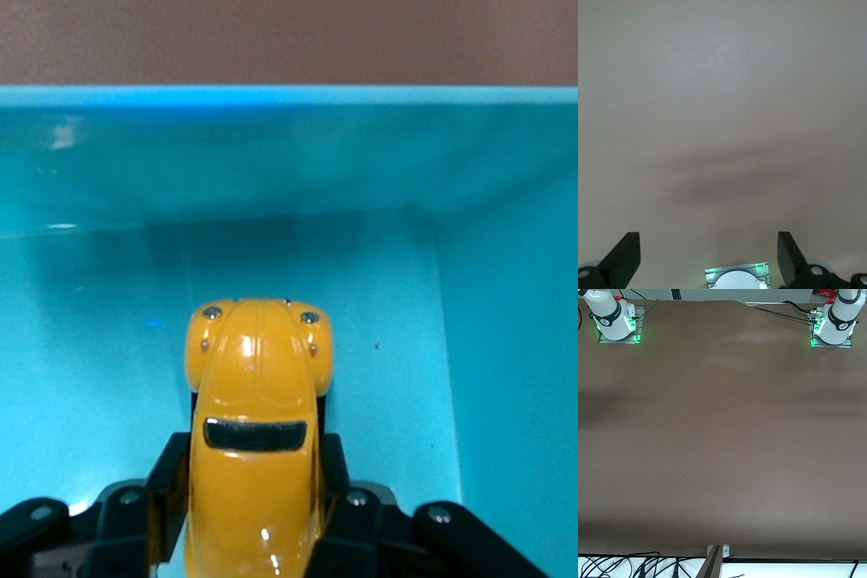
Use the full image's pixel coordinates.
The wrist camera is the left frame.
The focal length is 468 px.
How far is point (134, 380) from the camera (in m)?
0.194
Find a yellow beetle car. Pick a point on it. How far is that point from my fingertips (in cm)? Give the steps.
Where the fingertips would meet: pixel (258, 460), depth: about 16.4 cm
Yellow beetle car: pixel (253, 448), depth: about 13.6 cm
Forward = object depth - fingertip depth = 13.6 - 16.4 = -2.8 cm
Right of the fingertips: about 0.1 cm
Down from the fingertips: about -1.4 cm
Straight-line distance = sqrt(forward^2 + right^2 + down^2) = sqrt((-2.8)^2 + 0.1^2 + (-1.4)^2) = 3.1 cm
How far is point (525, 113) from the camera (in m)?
0.137
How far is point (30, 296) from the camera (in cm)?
18.6
